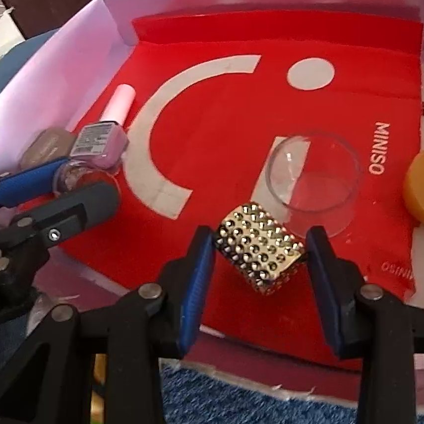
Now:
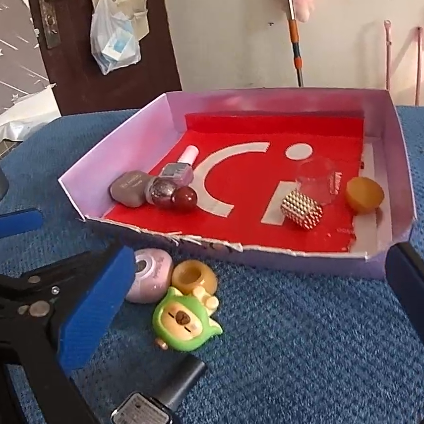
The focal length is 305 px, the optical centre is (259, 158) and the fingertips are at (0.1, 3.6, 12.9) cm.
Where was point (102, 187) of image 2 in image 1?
[17, 155]
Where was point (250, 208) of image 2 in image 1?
[220, 196]
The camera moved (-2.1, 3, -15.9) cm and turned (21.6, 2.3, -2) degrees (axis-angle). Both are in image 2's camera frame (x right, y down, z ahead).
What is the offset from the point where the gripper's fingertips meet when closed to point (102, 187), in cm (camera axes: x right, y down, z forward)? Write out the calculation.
Match in image 1: (17, 155)
Lens distortion: too large to triangulate
Depth by eye ≈ 31.9 cm
Right of the camera ≈ -18.2 cm
Down from the camera ≈ 3.3 cm
From the fingertips = (right, down, depth) - fingertips = (-18.2, 3.3, 31.9) - (0.1, 3.6, 12.9) = (-18.3, -0.3, 19.0) cm
Is that point where the fingertips would close? no
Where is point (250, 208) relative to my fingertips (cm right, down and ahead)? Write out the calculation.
Match in image 1: (220, 196)
Lens distortion: small
Corrected for the turn = (220, 196) rotated by (-21.6, -2.3, 2) degrees = (198, 324)
Disparity in y = 324 - 208 = 116 px
Pixels from centre = 324 - 158 = 166 px
Depth = (focal length * move down - pixels from centre * move ahead) / disparity = (305 * 3 - 166 * (-15.9)) / 116 = (915 - (-2639.4)) / 116 = 3554.4 / 116 = 30.6 cm
Right of the camera = (x - centre x) * depth / focal length = (250 - 259) * 30.6 / 305 = -0.9 cm
Down from the camera = (y - centre y) * depth / focal length = (208 - 158) * 30.6 / 305 = 5.0 cm
From the fingertips = (right, down, depth) - fingertips = (-0.9, 5.0, 30.6) - (0.1, 3.6, 12.9) = (-1.0, 1.4, 17.7) cm
Is that point where the fingertips would close? no
